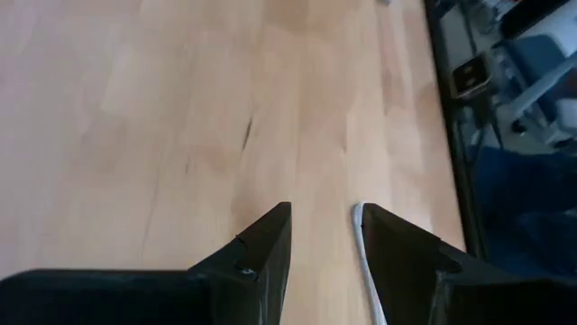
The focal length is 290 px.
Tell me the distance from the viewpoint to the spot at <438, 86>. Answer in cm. 36.2 cm
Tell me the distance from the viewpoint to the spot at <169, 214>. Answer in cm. 17.9 cm
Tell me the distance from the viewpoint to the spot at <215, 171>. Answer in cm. 20.1 cm
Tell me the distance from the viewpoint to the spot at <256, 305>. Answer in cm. 6.0 cm
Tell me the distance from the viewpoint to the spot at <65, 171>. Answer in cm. 16.3 cm
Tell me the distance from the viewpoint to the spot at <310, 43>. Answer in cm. 28.7 cm
